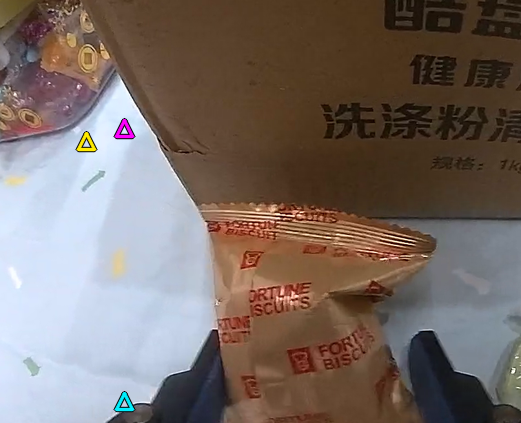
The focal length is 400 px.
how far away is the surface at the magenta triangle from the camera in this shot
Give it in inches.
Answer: 8.3 in
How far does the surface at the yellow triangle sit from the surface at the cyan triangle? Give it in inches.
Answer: 5.8 in
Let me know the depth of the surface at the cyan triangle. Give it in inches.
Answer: 5.0 in
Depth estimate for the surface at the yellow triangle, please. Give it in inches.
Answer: 8.4 in
